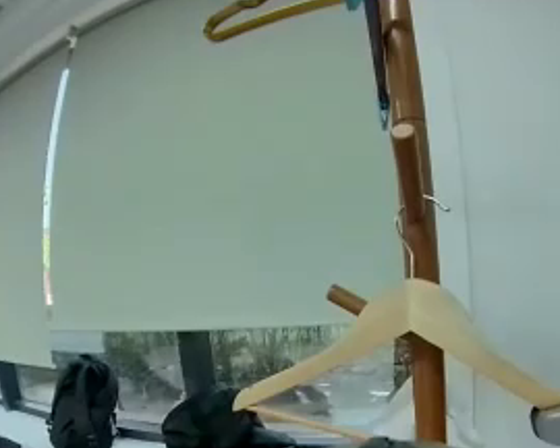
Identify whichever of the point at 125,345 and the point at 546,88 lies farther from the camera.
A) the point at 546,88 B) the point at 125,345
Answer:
B
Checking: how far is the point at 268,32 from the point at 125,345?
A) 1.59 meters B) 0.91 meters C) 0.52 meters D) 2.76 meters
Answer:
A
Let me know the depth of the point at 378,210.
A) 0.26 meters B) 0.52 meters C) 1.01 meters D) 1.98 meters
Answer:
C
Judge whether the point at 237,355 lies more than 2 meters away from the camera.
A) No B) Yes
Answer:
A
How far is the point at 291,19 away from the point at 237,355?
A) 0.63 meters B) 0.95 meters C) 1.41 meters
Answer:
C
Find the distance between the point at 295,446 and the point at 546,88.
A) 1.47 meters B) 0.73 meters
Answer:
A
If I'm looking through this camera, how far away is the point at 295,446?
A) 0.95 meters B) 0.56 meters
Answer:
A
